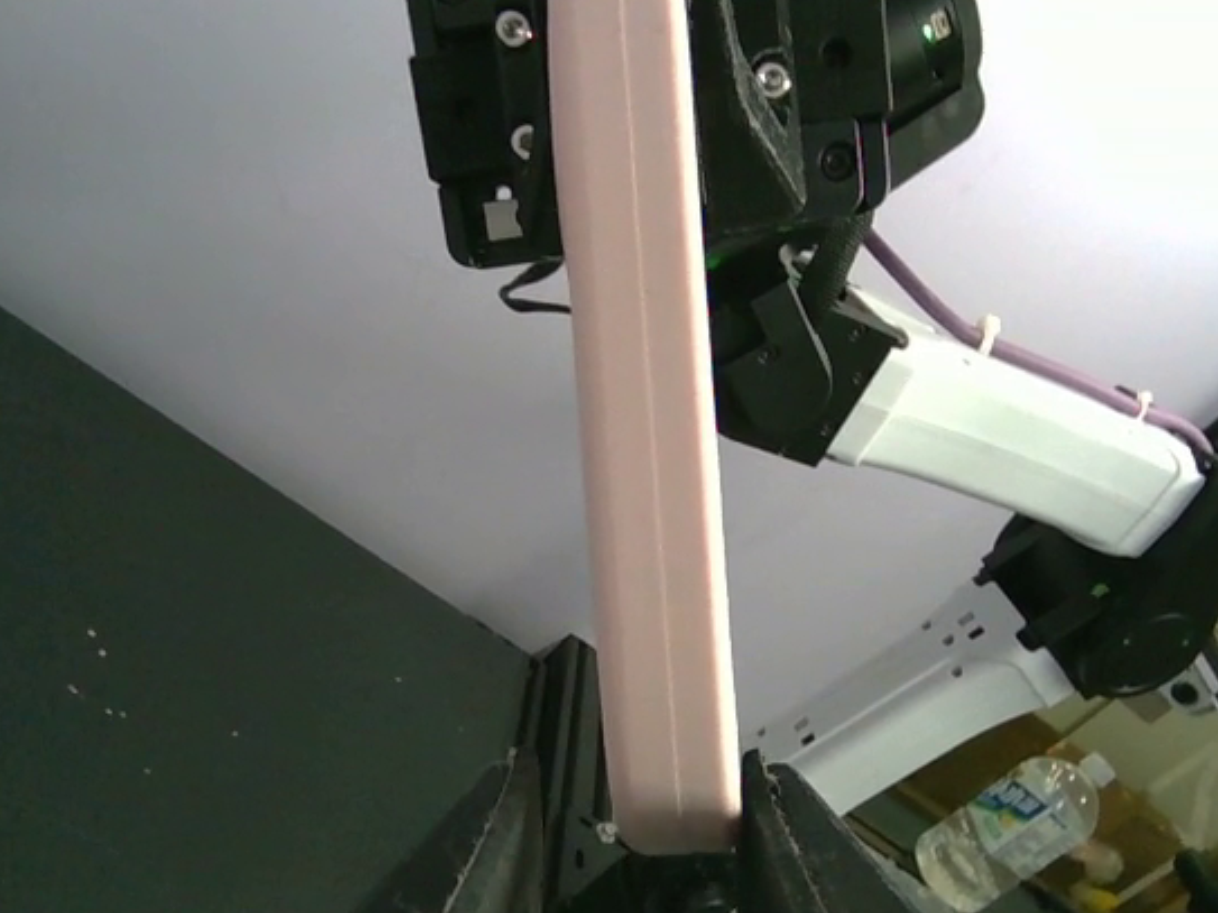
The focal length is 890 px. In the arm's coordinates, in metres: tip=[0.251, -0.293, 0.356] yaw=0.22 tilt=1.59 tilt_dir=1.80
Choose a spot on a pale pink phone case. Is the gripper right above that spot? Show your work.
Pale pink phone case: at (617, 41)
Where the gripper would land: below the picture
Gap right in the picture ~ -0.047 m
Gap up in the picture ~ 0.018 m
Picture right, in the arm's axes = (cos(yaw), sin(yaw)) = (cos(0.22), sin(0.22)) = (0.976, 0.218)
Picture up, in the arm's axes = (-sin(yaw), cos(yaw)) = (-0.218, 0.976)
Move = gap right * picture right + gap up * picture up = -0.047 * (0.976, 0.218) + 0.018 * (-0.218, 0.976) = (-0.050, 0.007) m
New position = tip + move = (0.251, -0.293) + (-0.050, 0.007) = (0.201, -0.286) m
Distance to move = sqrt((-0.050)**2 + 0.007**2) = 0.050 m
Lined up (within 0.02 m)? 0.050 >= 0.02, so no
